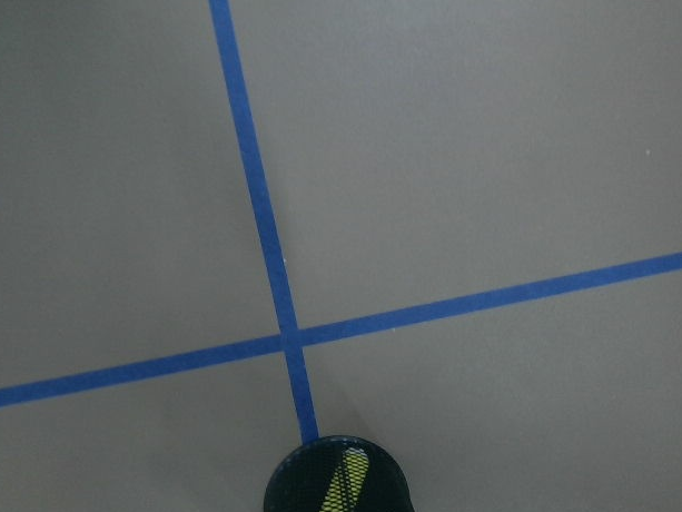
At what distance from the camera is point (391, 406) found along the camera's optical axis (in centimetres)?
28.9

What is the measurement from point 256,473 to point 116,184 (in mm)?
175

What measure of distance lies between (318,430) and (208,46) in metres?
0.216

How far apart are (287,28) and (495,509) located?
29.4cm

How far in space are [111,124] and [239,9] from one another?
90mm

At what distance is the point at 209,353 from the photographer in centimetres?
28.0

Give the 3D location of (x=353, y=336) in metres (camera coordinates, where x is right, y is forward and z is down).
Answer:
(0.007, 0.285, 0.045)

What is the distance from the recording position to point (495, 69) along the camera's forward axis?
28.0cm

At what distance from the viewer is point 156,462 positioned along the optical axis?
0.925 ft

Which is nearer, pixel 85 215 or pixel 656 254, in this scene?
pixel 85 215

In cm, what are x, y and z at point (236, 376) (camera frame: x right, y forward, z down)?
(-5.7, 28.2, 6.6)

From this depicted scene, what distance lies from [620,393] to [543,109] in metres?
0.169

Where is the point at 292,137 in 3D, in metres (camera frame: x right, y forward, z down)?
(-0.026, 0.275, -0.063)

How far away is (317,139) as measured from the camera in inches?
10.85

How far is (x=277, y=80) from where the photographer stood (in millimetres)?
272

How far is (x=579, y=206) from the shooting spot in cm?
28.8

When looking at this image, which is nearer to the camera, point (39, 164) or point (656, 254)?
point (39, 164)

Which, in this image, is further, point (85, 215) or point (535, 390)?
point (535, 390)

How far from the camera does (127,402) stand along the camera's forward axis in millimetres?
278

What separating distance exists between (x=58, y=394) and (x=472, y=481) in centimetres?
23.5

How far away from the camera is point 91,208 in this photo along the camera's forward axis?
0.884ft
